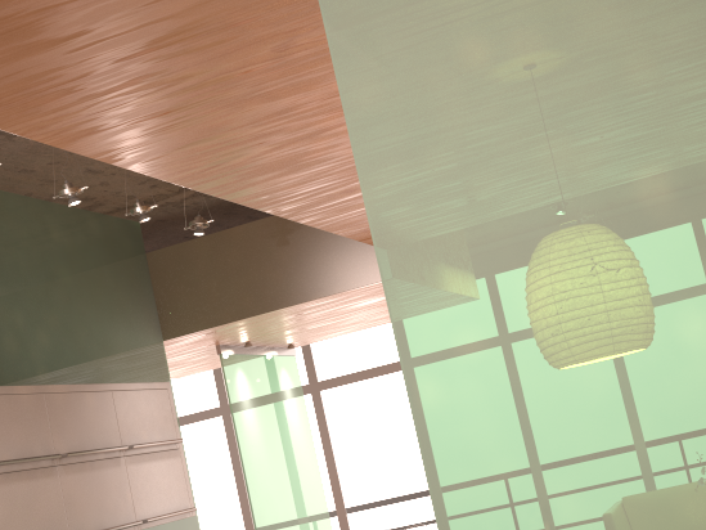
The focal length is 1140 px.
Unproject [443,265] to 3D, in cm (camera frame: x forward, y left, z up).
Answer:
(111, -9, 0)

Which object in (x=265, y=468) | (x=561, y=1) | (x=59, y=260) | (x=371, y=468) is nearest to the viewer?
(x=561, y=1)

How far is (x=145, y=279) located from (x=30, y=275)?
119 centimetres

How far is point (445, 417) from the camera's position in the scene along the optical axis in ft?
3.59

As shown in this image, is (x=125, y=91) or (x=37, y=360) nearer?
(x=125, y=91)

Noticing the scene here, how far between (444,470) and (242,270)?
6040 mm

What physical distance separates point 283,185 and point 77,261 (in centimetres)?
222

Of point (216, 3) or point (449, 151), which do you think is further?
point (216, 3)

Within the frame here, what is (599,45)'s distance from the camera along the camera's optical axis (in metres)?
1.07

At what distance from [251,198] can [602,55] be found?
385 centimetres

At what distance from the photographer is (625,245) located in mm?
1050

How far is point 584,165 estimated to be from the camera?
3.51 feet

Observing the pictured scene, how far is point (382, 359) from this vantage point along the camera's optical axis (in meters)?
11.4

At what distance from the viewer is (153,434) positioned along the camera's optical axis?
239 inches

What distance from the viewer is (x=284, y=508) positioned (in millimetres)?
8290

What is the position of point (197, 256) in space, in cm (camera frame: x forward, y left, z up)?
(720, 97, 5)

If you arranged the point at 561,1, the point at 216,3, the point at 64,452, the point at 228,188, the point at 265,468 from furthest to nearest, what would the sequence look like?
the point at 265,468 > the point at 64,452 > the point at 228,188 > the point at 216,3 > the point at 561,1

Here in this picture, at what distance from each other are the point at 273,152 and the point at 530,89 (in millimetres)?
3204

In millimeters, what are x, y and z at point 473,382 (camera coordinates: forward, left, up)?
(1090, -117, -114)

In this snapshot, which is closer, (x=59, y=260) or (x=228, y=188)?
(x=228, y=188)

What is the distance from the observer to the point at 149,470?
5945mm

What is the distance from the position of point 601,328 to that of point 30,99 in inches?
99.4

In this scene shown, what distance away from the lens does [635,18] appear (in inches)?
41.9
